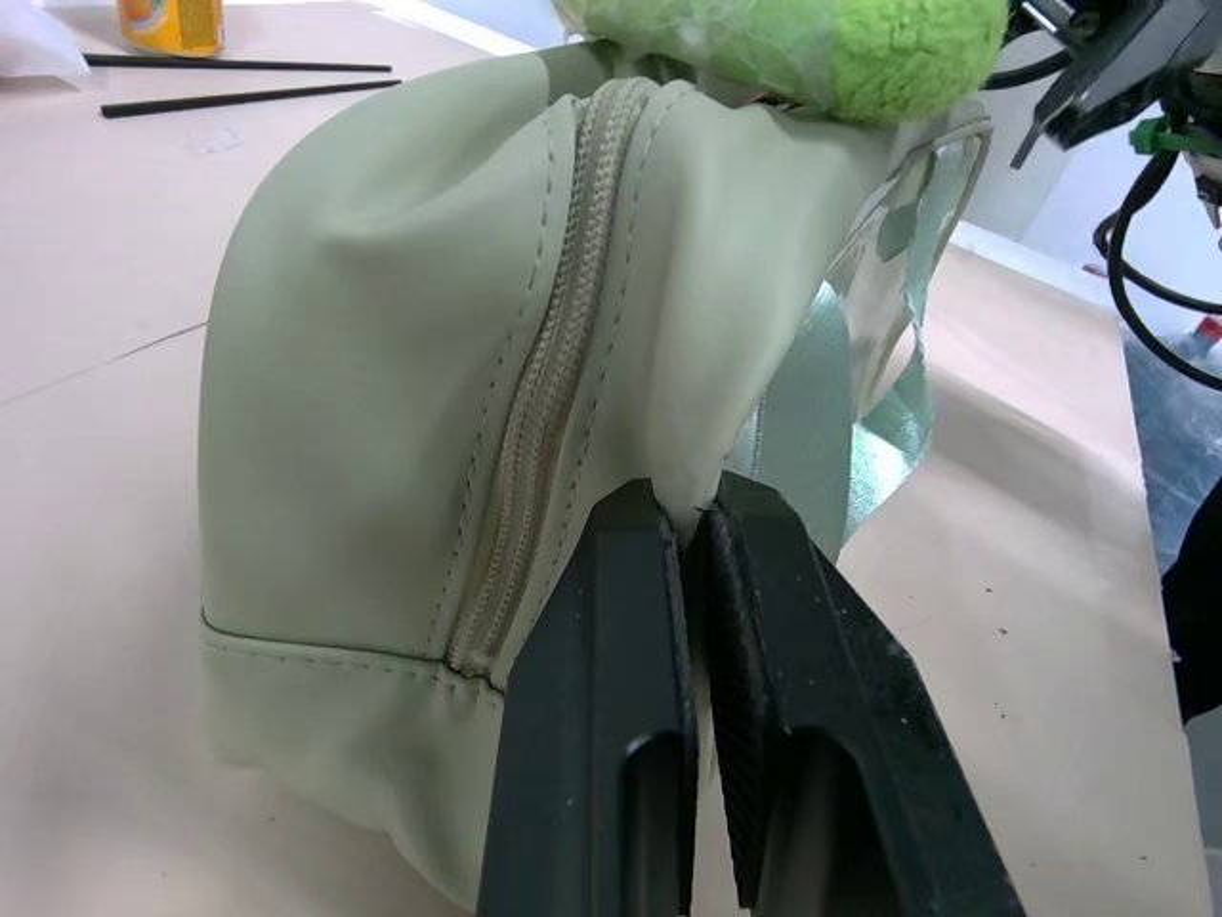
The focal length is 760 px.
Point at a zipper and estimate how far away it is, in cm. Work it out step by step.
Location: (541, 409)
Edges: (472, 673), (620, 82)
Apparent span = √((620 - 472)² + (673 - 82)²) = 609 px
Physical span ≈ 8.8 cm
Depth = focal length · physical span / apparent span = 760 · 8.8 / 609 = 11.0 cm
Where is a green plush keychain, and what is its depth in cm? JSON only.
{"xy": [871, 62], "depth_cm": 10.7}
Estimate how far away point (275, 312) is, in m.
0.097
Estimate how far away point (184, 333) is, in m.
0.276
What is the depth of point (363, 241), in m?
0.093
